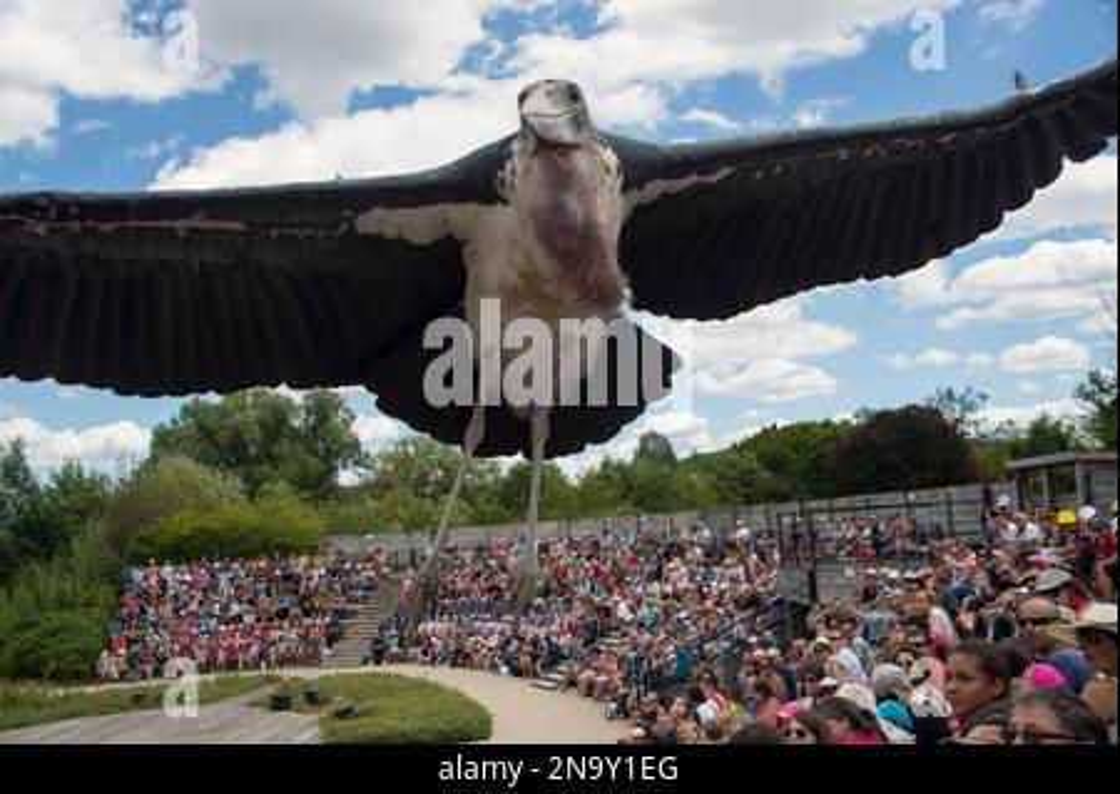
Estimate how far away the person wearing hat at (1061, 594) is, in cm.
598.8
